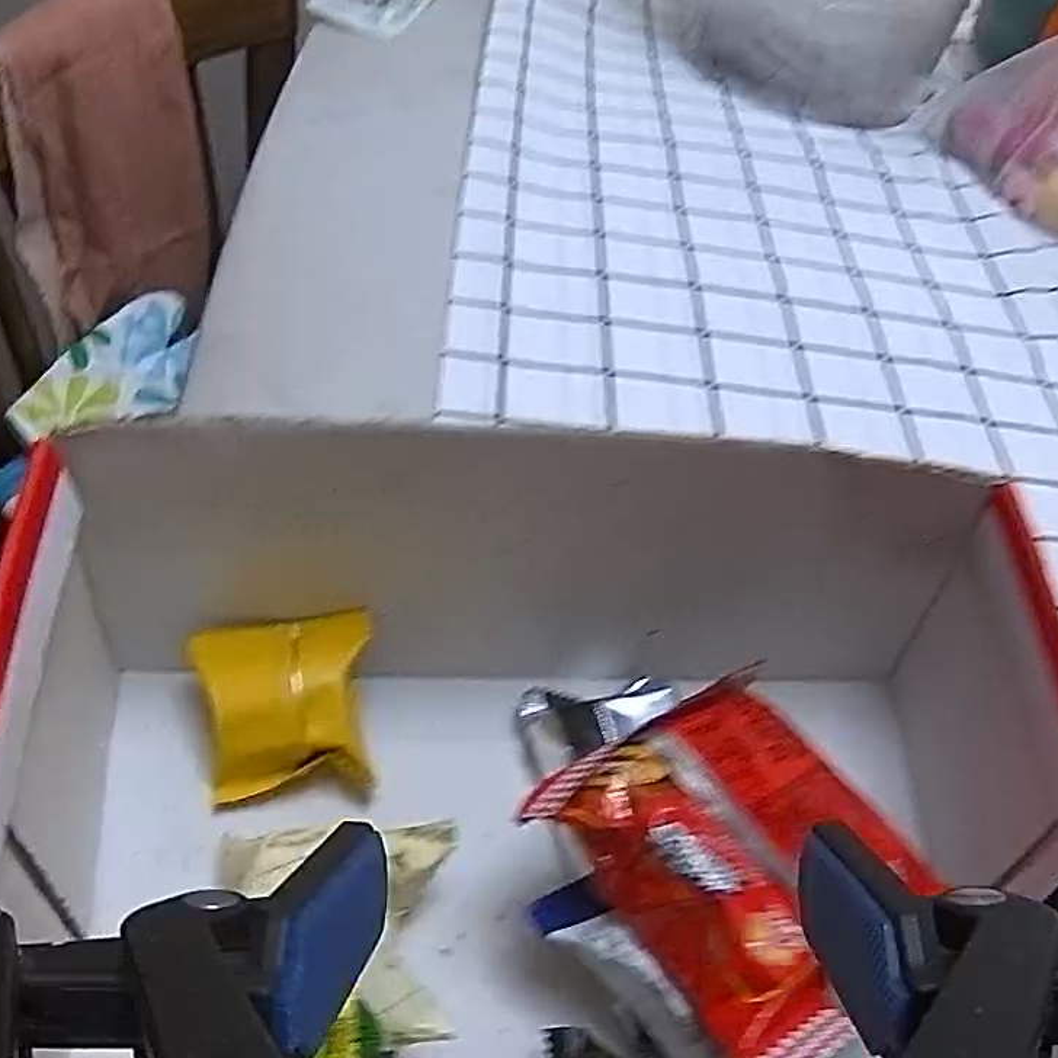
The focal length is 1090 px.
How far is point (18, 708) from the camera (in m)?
0.231
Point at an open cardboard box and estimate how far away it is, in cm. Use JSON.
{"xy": [521, 534], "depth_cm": 31.6}
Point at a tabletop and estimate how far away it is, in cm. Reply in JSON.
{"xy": [346, 199], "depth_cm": 54.2}
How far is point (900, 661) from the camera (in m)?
0.380
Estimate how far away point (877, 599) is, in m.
0.353
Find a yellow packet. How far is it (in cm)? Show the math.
Location: (284, 701)
Opposite edges: (275, 621), (297, 784)
Size in the image = √((297 - 275)² + (784 - 621)²) = 164 px
Actual size ≈ 5.1 cm
Depth = focal length · actual size / size in the image = 1090 · 5.1 / 164 = 33.9 cm
